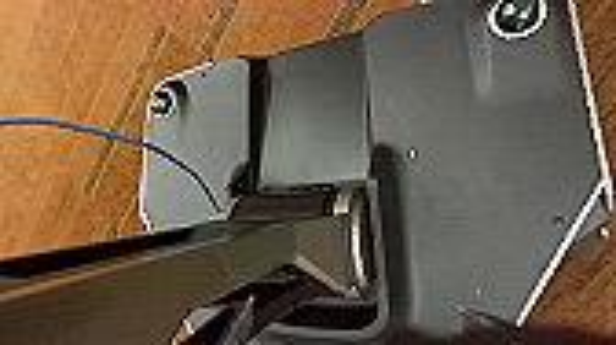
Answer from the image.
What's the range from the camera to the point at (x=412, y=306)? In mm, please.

378 millimetres

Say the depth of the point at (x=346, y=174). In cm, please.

44.4 centimetres

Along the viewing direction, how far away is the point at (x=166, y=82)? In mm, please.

582 millimetres

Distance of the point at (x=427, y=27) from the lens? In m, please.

0.399 metres

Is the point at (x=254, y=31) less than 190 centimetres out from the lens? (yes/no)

Yes

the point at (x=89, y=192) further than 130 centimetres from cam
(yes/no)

No

